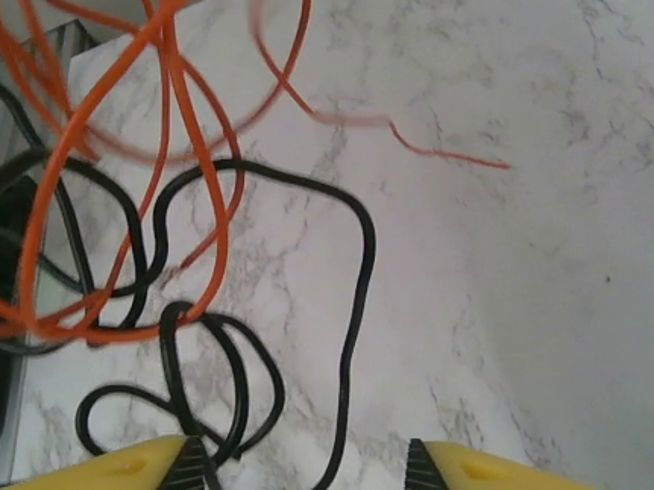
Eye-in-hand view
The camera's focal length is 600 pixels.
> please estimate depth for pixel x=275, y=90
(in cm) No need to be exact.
40 cm
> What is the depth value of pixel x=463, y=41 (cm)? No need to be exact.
37 cm
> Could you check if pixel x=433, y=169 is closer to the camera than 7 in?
No
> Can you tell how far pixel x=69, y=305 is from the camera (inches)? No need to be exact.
14 in
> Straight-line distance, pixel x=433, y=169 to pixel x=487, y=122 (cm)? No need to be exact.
4 cm
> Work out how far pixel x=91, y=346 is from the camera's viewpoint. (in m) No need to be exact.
0.32 m
